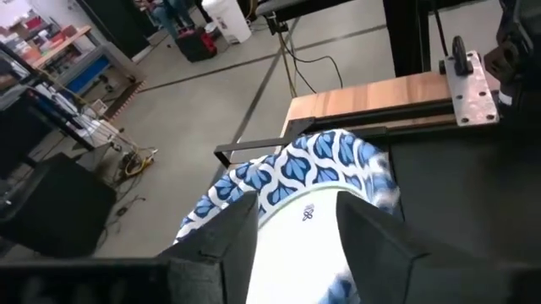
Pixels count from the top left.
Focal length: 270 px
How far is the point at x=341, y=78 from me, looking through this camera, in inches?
The camera is 83.2 inches from the point at x=341, y=78.

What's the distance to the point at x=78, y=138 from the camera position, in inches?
Roughly 112.5 inches.

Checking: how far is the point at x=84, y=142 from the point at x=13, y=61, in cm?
Around 90.6 centimeters, point to point.

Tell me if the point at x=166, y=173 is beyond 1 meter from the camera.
Yes.

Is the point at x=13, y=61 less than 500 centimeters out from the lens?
Yes.

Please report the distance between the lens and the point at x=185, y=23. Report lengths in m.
Close to 3.759 meters.

